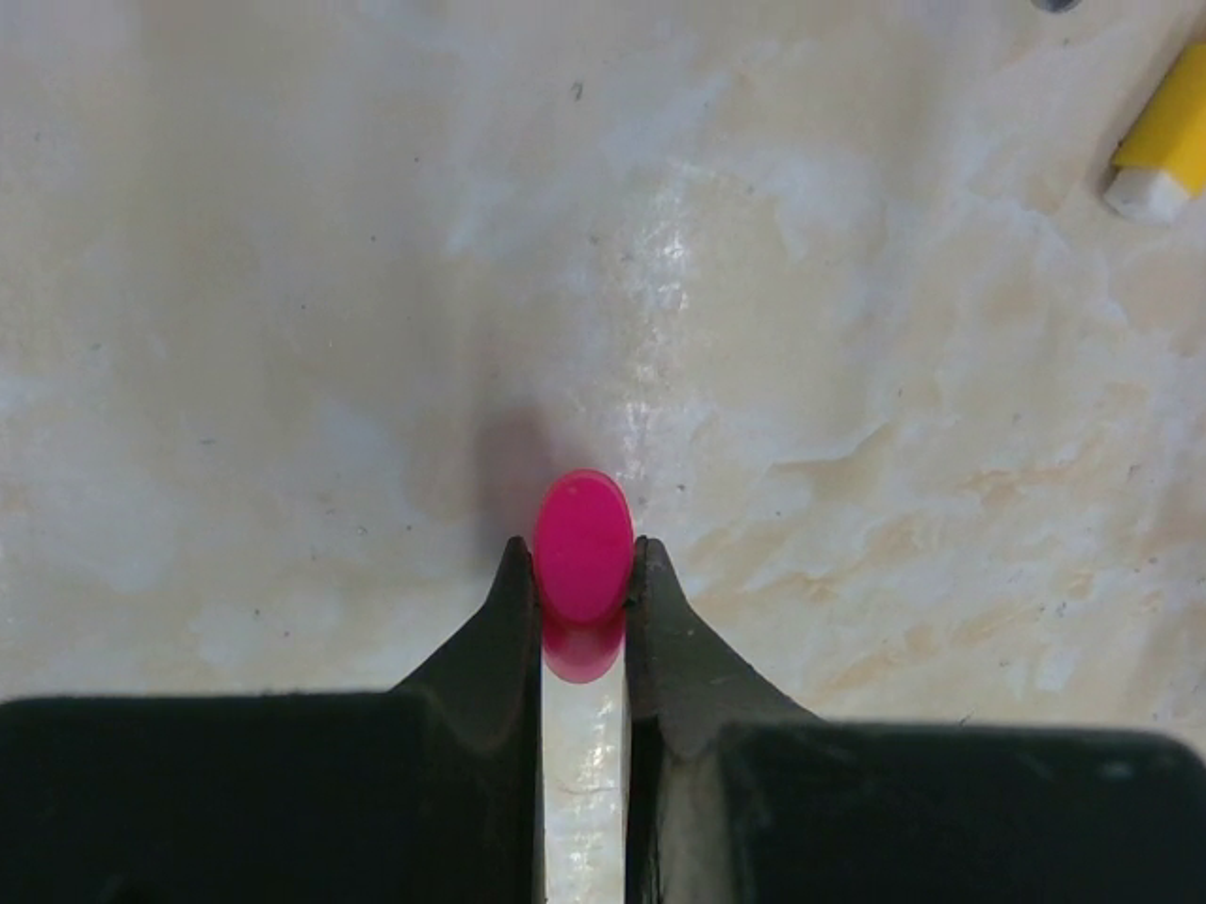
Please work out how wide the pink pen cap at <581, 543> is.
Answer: Something like 14 mm.
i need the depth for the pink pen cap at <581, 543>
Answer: It's about 125 mm away.
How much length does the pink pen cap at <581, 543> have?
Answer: I'd say 35 mm.
